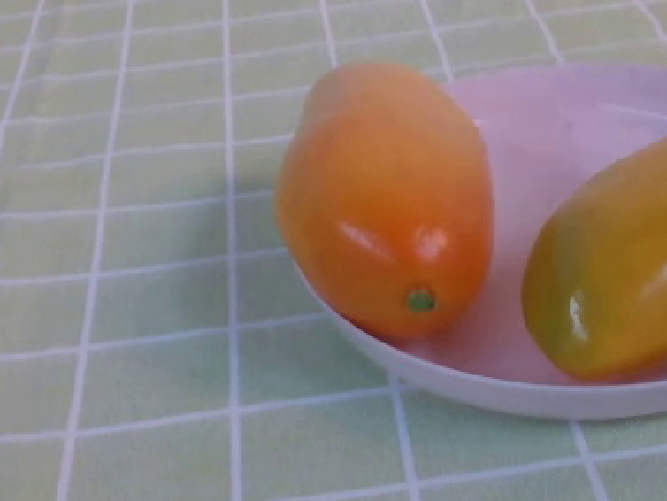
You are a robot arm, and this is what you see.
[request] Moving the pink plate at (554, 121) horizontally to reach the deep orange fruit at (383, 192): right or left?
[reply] Left
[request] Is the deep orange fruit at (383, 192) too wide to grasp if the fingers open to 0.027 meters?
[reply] Yes
